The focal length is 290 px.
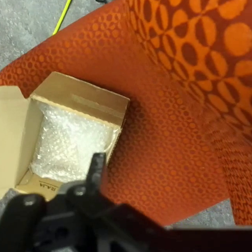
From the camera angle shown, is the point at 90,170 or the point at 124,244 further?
the point at 90,170

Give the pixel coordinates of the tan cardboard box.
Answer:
(29, 141)

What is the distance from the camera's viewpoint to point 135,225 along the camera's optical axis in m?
0.089

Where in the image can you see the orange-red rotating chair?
(173, 160)

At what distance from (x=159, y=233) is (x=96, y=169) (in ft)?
0.186

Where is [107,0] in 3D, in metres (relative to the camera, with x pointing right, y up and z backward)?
(-0.059, 0.407, -0.931)

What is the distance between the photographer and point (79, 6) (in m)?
0.982

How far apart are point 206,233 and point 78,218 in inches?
1.90

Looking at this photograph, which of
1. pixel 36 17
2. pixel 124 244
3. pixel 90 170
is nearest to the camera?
pixel 124 244

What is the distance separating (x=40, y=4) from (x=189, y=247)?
106.8 centimetres

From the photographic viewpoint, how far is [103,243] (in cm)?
9.6

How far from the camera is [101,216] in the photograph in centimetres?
9.4

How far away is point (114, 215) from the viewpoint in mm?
93

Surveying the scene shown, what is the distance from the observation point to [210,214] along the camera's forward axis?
1.267m

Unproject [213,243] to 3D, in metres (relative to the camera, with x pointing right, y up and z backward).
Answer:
(0.027, -0.036, -0.089)

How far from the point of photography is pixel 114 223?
0.089m

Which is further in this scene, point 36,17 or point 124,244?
point 36,17

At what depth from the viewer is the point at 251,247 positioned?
0.087 m

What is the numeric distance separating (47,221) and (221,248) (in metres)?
0.063
